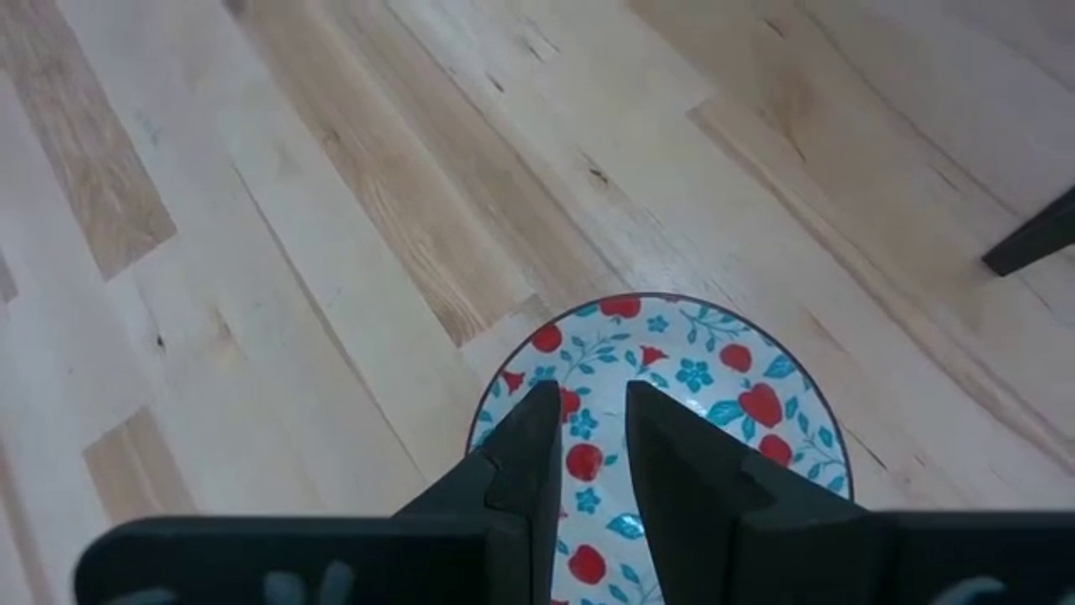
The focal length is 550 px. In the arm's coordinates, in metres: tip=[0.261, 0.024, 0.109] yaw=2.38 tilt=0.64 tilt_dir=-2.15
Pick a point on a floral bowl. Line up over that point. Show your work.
Floral bowl: at (662, 338)
Where the gripper would land: (605, 426)
Gap right in the image ≈ 0.022 m
Gap up in the image ≈ 0.031 m
Image right, in the arm's axes = (cos(yaw), sin(yaw)) = (cos(2.38), sin(2.38)) = (-0.724, 0.690)
Image up, in the arm's axes = (-sin(yaw), cos(yaw)) = (-0.690, -0.724)
Move = gap right · image right + gap up · image up = 0.022 · (-0.724, 0.690) + 0.031 · (-0.690, -0.724) = (-0.037, -0.007) m
New position = tip + move = (0.261, 0.024) + (-0.037, -0.007) = (0.224, 0.017) m
Distance to move = √((-0.037)² + (-0.007)²) = 0.038 m
Lined up to begin with (within 0.02 m)? 0.038 ≥ 0.02, so no
